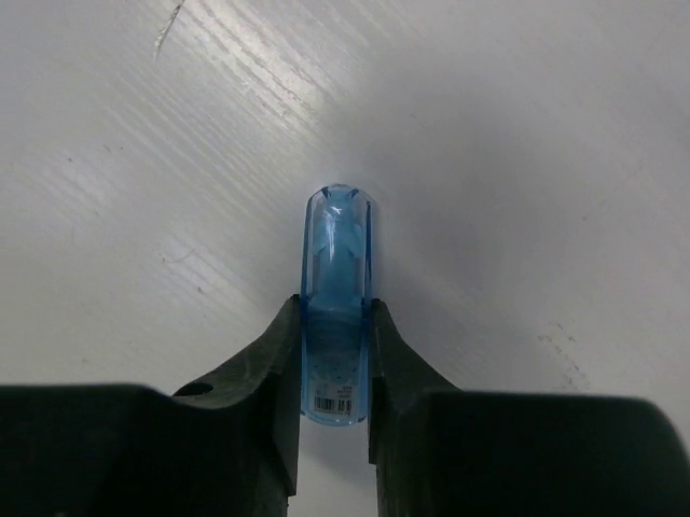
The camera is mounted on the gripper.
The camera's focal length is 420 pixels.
Looking at this photo, what's the depth of point column 139, row 326?
Answer: 151 millimetres.
What is the depth value of point column 194, row 341?
Answer: 152 millimetres.
Tell me the distance from the camera to point column 353, row 324.
Answer: 137 millimetres.
how far is it point column 276, row 323 to point column 353, row 324
Answer: 28 millimetres.
Can you estimate how far point column 194, row 341 is from point column 536, row 354?
Answer: 124 millimetres.
How far does the camera sit from point column 536, row 354?
Answer: 153 millimetres.
Which is closer to where the photo was taken from, point column 349, row 495 or point column 276, row 323?
Answer: Point column 276, row 323.
